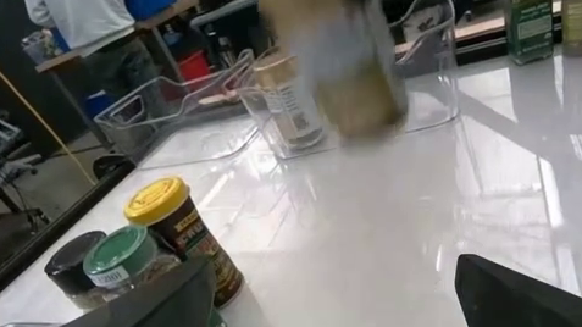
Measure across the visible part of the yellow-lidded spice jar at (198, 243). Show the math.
Real size ≈ 11.7 cm
Edges: (142, 188), (242, 286)
Size in the image = √((242 − 142)² + (286 − 188)²) = 140 px
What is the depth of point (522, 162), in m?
0.347
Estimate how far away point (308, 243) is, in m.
0.364
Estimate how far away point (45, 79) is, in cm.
363.4
